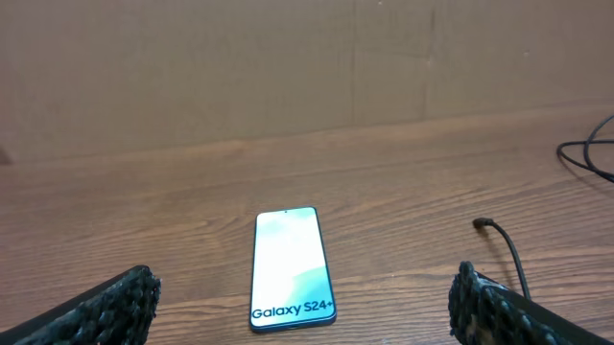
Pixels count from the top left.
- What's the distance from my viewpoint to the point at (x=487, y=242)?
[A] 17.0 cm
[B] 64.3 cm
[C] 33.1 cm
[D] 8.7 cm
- C
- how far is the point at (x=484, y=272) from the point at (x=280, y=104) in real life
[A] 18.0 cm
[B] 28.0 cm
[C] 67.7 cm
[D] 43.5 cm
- D
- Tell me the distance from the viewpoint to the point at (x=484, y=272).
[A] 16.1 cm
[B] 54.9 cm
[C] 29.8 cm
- C
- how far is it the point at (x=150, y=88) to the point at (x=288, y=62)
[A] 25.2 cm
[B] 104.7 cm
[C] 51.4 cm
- A
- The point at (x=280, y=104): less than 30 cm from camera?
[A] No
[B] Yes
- A
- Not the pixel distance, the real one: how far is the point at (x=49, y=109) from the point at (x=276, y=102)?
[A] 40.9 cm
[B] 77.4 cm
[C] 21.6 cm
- A
